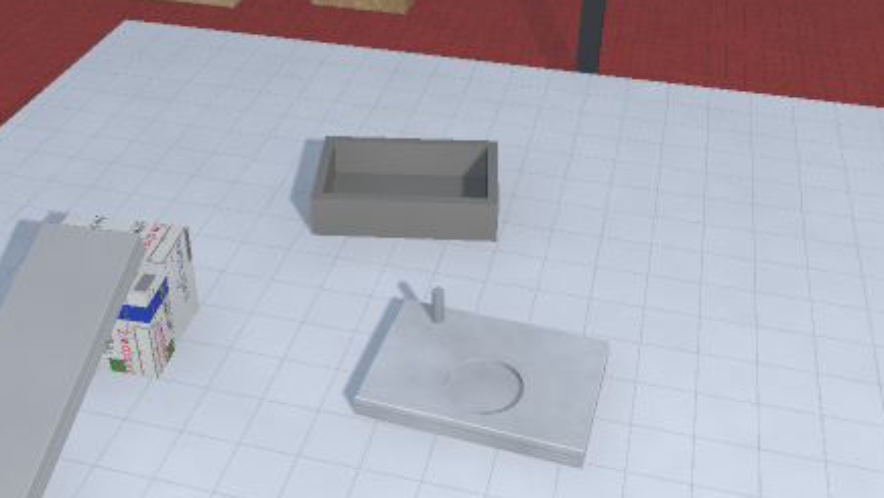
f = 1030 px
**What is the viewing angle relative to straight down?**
53 degrees

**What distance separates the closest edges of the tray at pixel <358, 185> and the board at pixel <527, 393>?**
6.7 centimetres

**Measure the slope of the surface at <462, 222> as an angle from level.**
90 degrees

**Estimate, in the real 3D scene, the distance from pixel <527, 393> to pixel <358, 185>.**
20.5 centimetres

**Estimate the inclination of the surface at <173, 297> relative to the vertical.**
0 degrees

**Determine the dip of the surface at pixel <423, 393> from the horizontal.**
0 degrees

